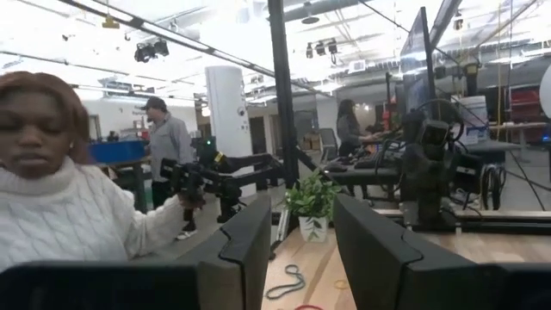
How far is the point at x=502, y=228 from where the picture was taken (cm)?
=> 64.1 cm
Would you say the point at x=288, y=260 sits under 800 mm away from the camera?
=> yes
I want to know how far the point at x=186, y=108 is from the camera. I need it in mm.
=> 4716 mm
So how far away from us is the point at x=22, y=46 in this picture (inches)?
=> 142.5 in
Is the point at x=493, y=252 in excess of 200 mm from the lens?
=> yes
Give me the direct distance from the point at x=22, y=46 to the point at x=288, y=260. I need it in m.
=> 4.763 m
